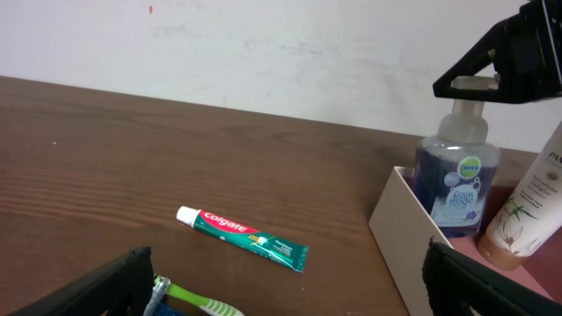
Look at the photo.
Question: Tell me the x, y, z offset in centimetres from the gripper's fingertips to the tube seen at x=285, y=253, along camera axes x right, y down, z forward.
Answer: 0.3, 6.5, 20.1

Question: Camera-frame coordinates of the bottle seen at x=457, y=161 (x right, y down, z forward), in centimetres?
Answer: 17.1, 0.2, 27.8

